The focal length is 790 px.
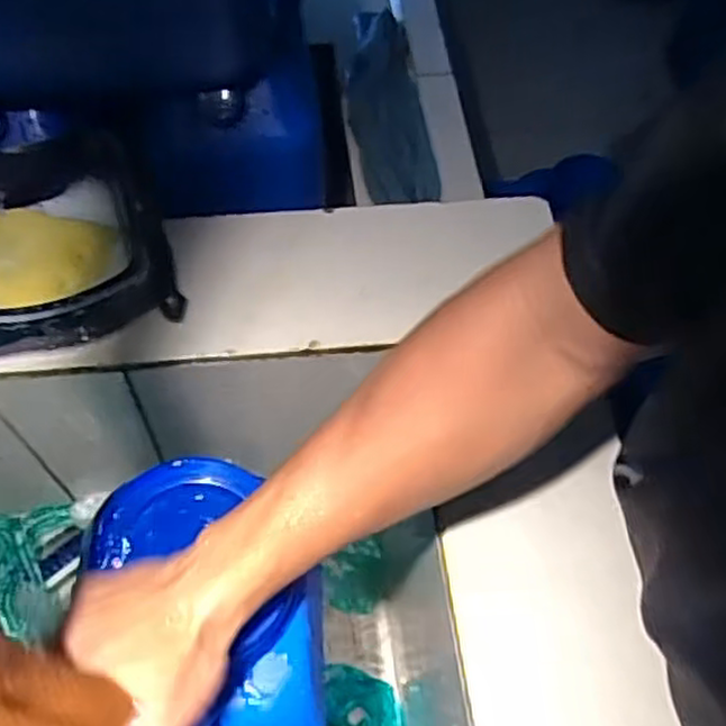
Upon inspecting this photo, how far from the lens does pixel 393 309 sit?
626 millimetres

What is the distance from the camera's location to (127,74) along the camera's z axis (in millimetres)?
574

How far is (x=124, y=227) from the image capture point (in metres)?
0.594

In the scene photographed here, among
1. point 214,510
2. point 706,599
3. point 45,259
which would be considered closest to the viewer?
point 706,599

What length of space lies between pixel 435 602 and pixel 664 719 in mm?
399

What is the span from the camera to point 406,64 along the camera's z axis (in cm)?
97.4

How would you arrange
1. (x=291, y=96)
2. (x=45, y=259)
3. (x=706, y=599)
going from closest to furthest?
1. (x=706, y=599)
2. (x=45, y=259)
3. (x=291, y=96)

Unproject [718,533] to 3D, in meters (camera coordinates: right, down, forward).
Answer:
(0.142, 0.068, 0.336)

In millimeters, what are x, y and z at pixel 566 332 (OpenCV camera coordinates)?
(92, -15, 372)

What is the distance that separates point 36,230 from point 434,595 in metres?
0.569

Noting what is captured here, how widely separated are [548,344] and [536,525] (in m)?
0.217

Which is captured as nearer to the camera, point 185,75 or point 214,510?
point 214,510

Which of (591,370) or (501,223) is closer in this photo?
(591,370)

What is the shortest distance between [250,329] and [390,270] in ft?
0.406

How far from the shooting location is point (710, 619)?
1.159 ft

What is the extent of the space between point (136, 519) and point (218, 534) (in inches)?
3.12

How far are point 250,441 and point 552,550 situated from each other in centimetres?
33.6

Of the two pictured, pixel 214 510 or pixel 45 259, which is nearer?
pixel 214 510

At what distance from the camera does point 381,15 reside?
101.2cm

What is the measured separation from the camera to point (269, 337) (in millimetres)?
612

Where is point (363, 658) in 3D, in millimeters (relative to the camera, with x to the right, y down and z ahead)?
(-3, 308, 852)

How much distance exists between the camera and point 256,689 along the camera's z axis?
0.463 metres

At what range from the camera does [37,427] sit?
2.841 feet
